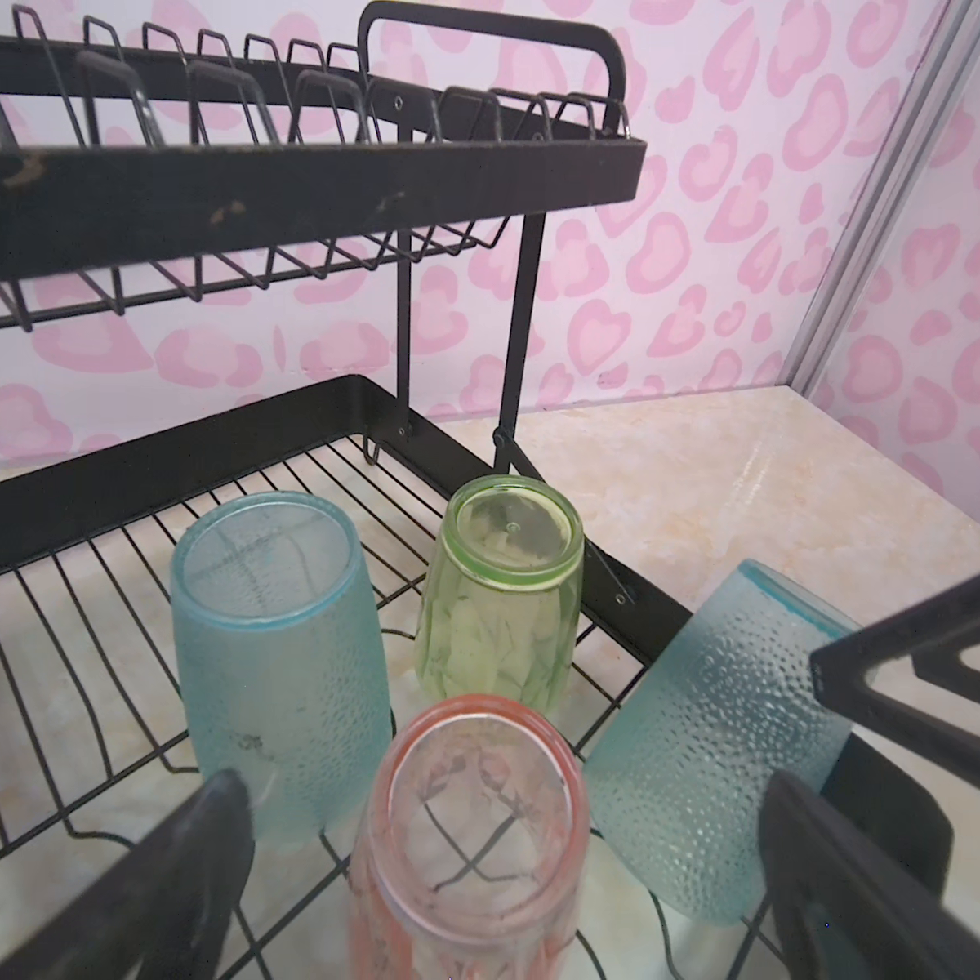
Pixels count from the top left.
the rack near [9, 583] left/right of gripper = left
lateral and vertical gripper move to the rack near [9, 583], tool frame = left 10.7 inches; down 3.7 inches
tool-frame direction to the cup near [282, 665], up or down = down
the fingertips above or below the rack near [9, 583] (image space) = below
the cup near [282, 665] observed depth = 6.6 inches
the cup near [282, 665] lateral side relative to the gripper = left
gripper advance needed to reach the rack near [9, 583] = 7.3 inches
